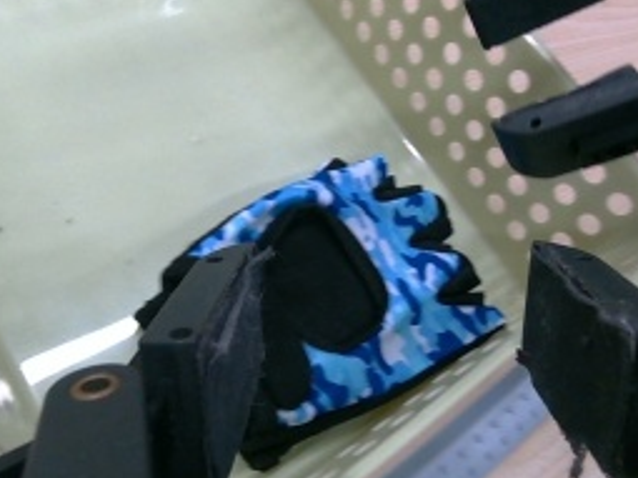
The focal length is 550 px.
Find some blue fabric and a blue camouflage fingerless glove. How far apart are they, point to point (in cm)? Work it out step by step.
Blue fabric: at (429, 329), depth ~ 20.3 cm
Blue camouflage fingerless glove: at (376, 311), depth ~ 19.7 cm
Gap in the image plane ~ 2.1 cm
Depth gap = 20.3 - 19.7 = 0.6 cm
Total distance = sqrt(gap in the image plane**2 + depth gap**2) = sqrt(2.1**2 + 0.6**2) = 2.2 cm
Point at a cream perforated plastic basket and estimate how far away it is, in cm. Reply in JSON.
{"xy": [81, 88], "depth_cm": 22.2}
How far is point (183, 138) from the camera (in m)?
0.228
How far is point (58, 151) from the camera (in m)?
0.207
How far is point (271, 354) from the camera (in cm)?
17.1
